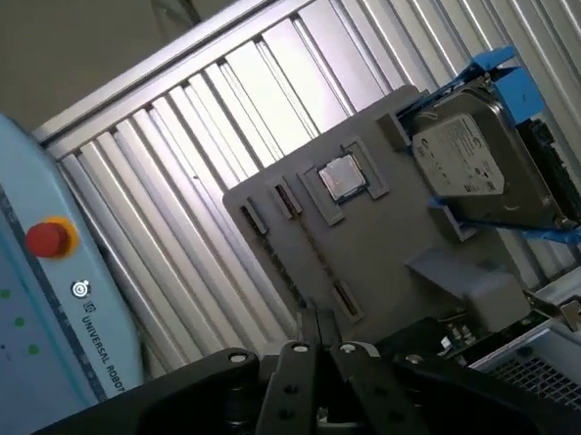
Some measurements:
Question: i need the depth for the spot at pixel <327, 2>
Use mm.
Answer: 351 mm

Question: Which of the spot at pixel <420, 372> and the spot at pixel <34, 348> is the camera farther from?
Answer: the spot at pixel <34, 348>

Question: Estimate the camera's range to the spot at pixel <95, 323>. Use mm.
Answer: 336 mm

